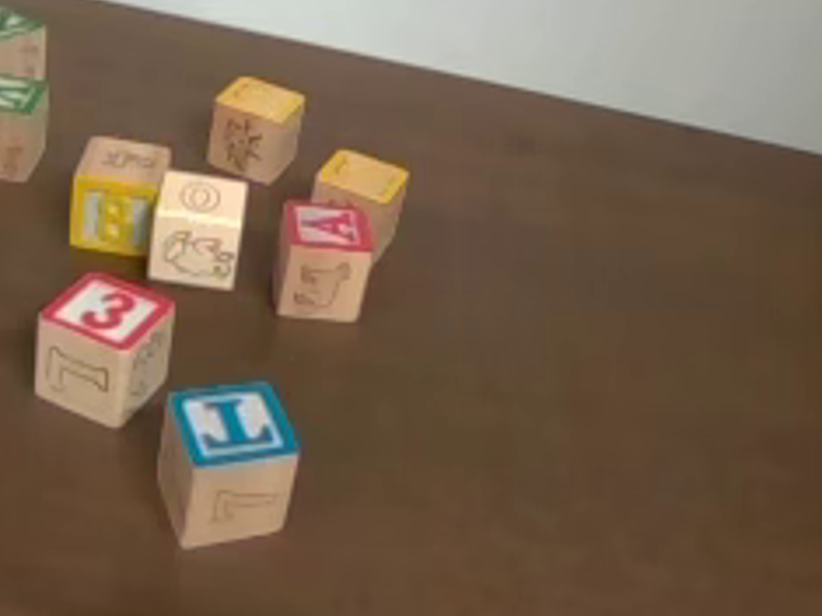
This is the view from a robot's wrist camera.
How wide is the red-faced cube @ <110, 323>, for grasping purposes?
About 3.9 cm.
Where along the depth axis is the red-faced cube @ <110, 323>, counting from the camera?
About 33.2 cm.
